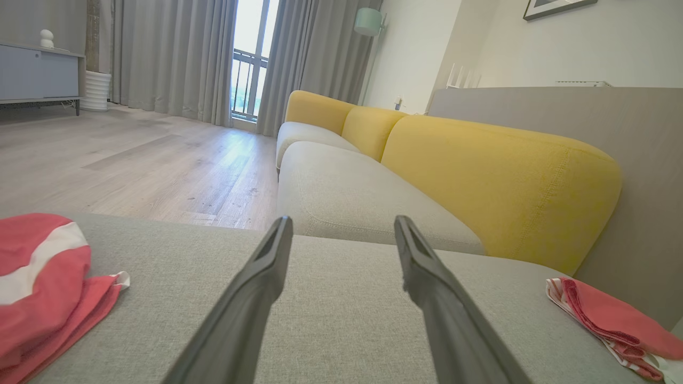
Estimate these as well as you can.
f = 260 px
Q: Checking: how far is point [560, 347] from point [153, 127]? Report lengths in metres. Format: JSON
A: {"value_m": 2.985}
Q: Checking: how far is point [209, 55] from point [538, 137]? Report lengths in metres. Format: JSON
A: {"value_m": 3.455}
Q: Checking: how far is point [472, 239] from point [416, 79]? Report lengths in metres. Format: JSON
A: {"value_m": 1.742}
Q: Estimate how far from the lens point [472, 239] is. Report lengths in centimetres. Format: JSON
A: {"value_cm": 74.7}
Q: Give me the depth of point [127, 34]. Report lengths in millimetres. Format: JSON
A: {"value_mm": 2718}
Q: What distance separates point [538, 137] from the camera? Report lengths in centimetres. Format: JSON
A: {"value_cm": 76.3}
